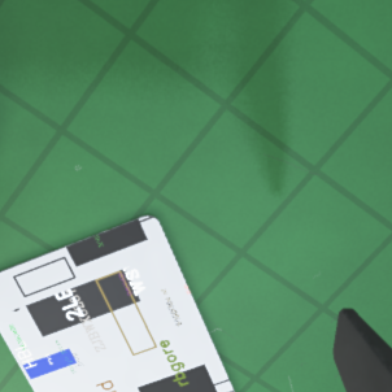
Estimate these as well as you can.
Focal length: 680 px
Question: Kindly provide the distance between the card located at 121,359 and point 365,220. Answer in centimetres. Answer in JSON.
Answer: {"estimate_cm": 7.8}

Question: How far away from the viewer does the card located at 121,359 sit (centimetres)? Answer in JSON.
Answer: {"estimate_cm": 19.4}

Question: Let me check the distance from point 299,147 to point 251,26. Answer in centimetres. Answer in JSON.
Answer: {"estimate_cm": 3.3}

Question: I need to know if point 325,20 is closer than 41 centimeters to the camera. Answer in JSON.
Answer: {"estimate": true}

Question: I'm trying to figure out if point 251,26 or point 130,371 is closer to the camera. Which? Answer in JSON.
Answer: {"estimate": "point 251,26"}

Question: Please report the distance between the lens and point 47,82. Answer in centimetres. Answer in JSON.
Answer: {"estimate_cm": 16.4}

